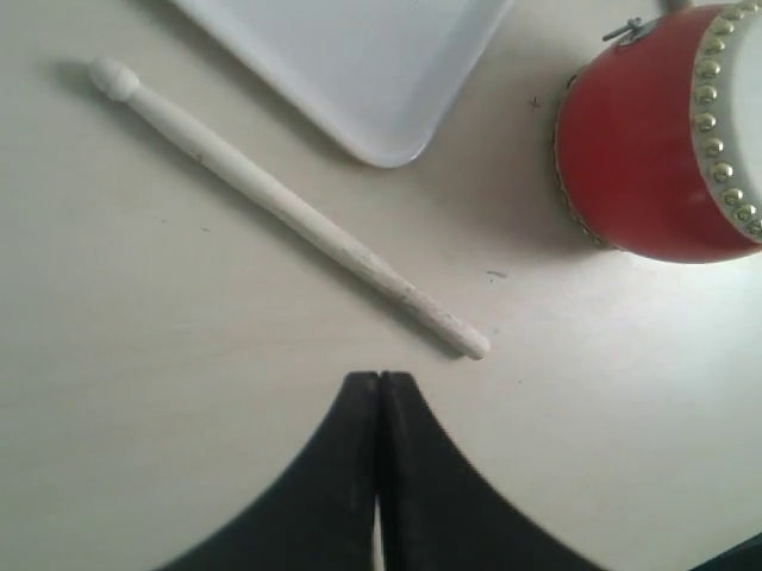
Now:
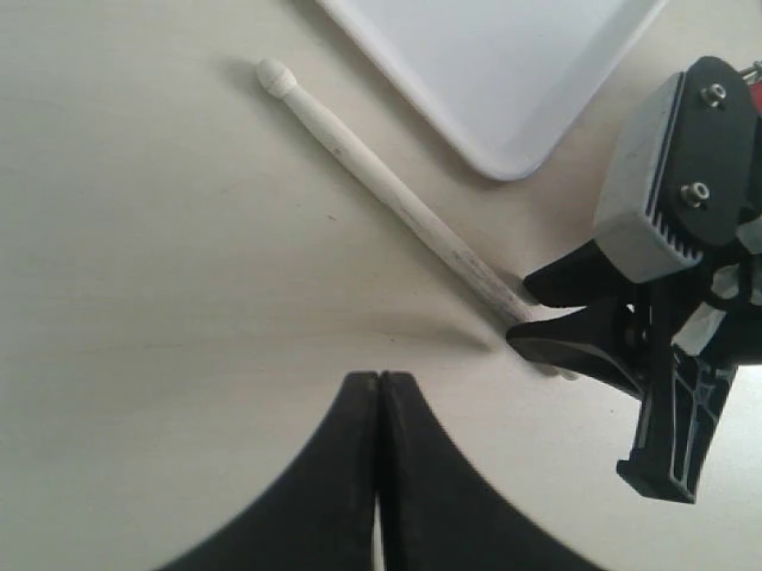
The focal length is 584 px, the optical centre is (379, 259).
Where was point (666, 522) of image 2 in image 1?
[579, 479]
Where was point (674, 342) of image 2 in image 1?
moved
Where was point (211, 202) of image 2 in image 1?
[55, 232]
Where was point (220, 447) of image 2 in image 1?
[105, 497]
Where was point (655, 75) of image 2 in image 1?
[537, 36]
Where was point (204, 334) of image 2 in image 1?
[68, 380]
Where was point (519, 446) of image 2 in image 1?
hidden
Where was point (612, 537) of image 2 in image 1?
[529, 503]
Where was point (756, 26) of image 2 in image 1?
out of view
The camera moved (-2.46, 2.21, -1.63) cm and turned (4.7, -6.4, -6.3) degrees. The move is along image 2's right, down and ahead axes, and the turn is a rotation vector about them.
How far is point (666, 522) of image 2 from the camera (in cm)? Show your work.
Match in image 1: (579, 479)
Lens distortion: small
Corrected for the turn = (579, 479) rotated by (-4.7, 6.4, 6.3) degrees = (633, 574)
Shift in y = 574 - 522 = 52 px
Pixels from centre = 574 - 259 = 315 px
Depth = (focal length * move down - pixels from centre * move ahead) / shift = (584 * 2.21 - 315 * (-1.63)) / 52 = (1290.64 - (-513.45)) / 52 = 1804.09 / 52 = 34.7 cm
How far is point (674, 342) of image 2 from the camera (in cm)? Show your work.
Match in image 1: it moved, so can't triangulate
Depth by eye ≈ 20.0 cm
